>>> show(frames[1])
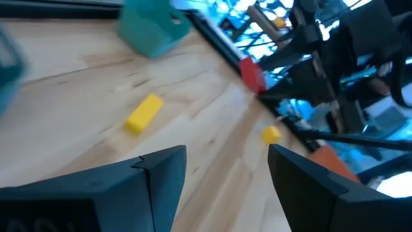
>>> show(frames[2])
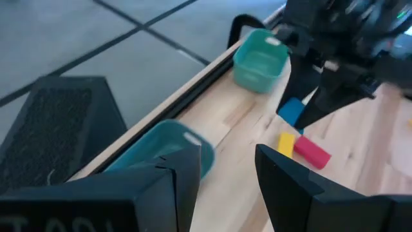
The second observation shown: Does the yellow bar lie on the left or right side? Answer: right
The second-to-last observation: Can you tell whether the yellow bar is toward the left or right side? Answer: left
